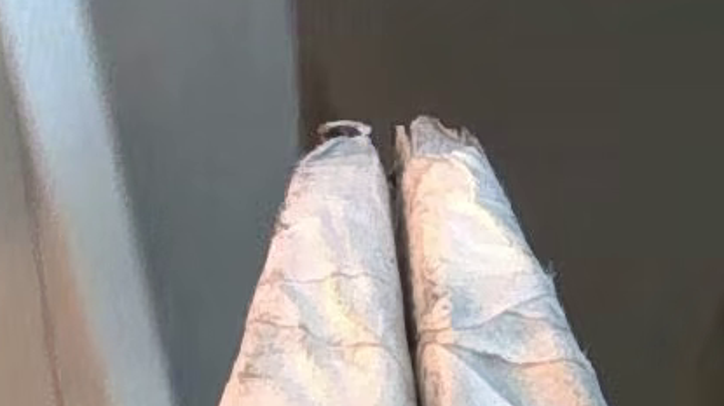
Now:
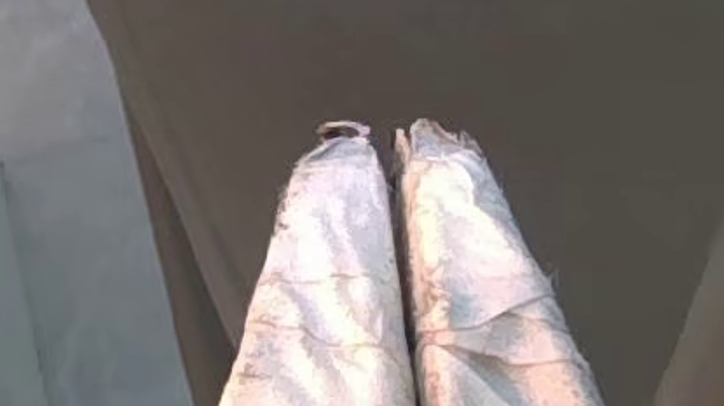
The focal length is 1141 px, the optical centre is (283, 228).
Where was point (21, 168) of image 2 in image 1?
[129, 135]
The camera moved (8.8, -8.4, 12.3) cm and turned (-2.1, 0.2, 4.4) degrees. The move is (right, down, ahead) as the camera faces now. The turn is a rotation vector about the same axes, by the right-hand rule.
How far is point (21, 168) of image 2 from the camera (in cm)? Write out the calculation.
Same point in image 1: (129, 135)
Lens distortion: small
Corrected for the turn = (129, 135) rotated by (2.1, -0.2, -4.4) degrees = (116, 105)
Parallax in x = 116 - 21 = 95 px
Pixels from centre = 116 - 283 = -167 px
Depth = (focal length * move right - pixels from centre * move ahead) / parallax = (1141 * 8.8 - (-167) * 12.3) / 95 = (10040.8 - (-2054.1)) / 95 = 12094.9 / 95 = 127.3 cm
